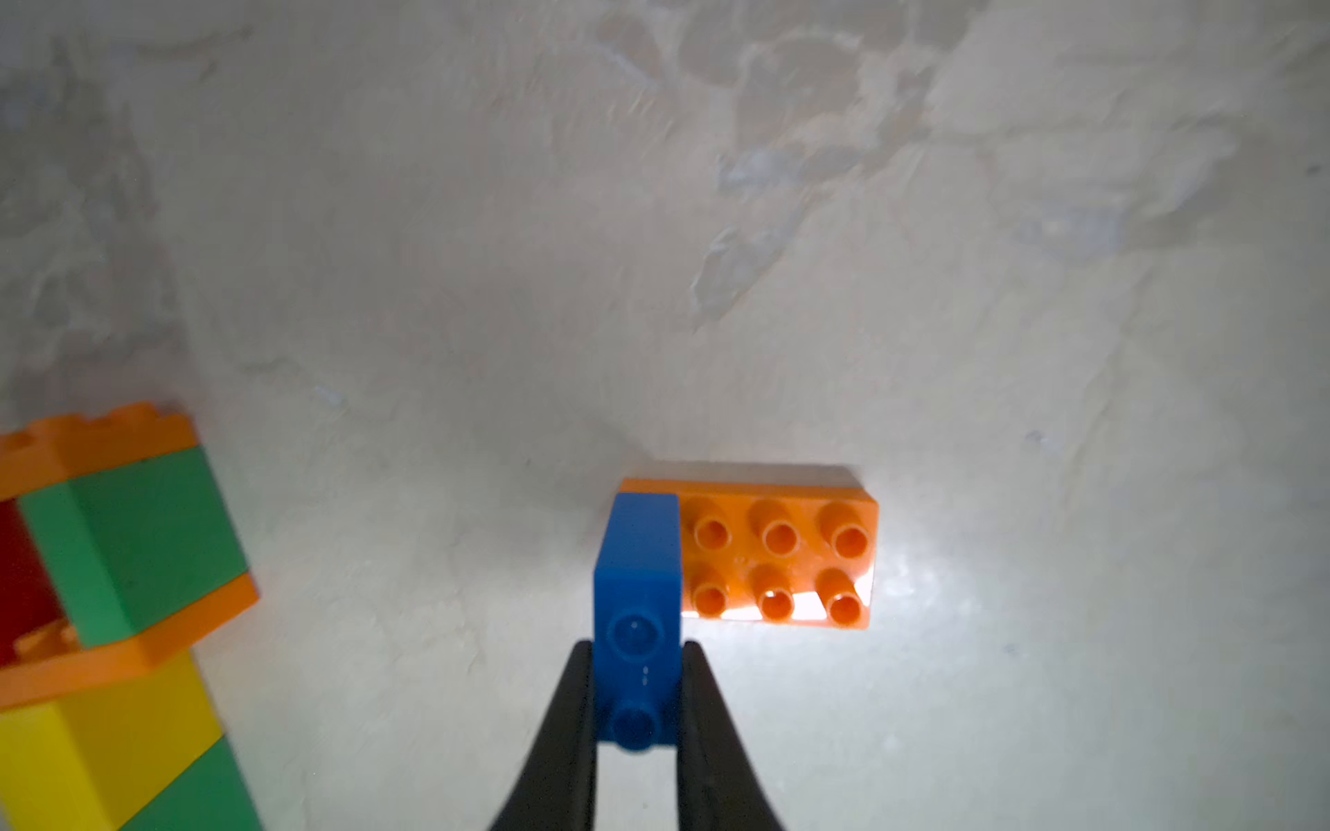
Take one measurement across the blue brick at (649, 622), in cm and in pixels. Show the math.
Physical size ≈ 1.6 cm
Edges: (594, 622), (680, 622)
Apparent size = 680 − 594 = 86 px
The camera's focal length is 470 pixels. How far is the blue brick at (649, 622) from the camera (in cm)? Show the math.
Distance = focal length × physical size / apparent size = 470 × 1.6 / 86 = 8.7 cm
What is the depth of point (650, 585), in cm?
8.5
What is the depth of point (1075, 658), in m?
0.116
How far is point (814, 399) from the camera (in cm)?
11.3
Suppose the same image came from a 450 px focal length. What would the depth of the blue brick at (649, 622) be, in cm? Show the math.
Distance = focal length × physical size / apparent size = 450 × 1.6 / 86 = 8.4 cm
